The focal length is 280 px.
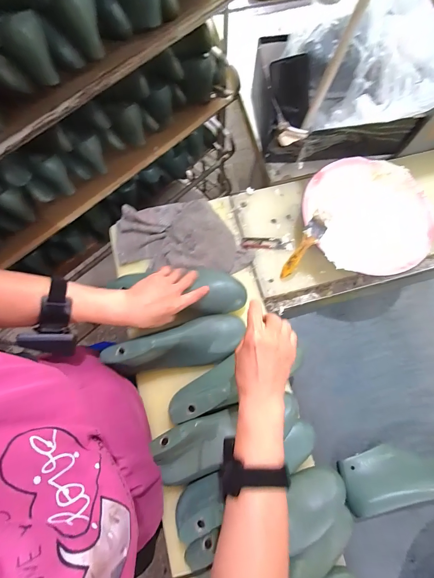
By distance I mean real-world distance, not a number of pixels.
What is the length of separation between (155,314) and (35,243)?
0.37 metres

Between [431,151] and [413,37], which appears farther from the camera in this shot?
[431,151]

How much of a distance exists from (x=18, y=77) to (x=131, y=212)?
26.8cm

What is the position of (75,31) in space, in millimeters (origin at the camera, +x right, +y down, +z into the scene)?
(-232, -422, 465)

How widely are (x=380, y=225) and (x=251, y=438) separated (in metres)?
0.46

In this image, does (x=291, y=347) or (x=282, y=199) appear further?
(x=282, y=199)

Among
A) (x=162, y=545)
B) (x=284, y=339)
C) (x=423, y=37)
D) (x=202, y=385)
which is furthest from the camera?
(x=162, y=545)

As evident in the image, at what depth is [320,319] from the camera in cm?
62.2

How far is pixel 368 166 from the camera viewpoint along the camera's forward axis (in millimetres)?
578

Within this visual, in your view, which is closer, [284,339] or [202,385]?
[284,339]

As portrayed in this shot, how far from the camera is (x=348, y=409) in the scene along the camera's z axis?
1.855ft

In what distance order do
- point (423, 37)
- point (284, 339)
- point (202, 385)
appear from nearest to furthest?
point (284, 339) < point (202, 385) < point (423, 37)

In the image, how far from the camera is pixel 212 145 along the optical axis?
0.93 metres

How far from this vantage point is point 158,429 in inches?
17.33

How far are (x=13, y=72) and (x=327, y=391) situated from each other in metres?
0.78

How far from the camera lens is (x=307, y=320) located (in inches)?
24.44

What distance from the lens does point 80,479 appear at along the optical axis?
0.23 m

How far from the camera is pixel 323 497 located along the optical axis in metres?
0.43

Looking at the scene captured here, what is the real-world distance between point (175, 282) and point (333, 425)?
16.31 inches

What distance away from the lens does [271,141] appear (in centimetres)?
59.8

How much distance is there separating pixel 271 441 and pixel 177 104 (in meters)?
0.75

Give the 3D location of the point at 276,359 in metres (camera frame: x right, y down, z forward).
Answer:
(0.073, 0.087, 0.347)

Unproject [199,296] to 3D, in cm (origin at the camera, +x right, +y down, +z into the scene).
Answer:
(-3.0, 1.3, 49.7)
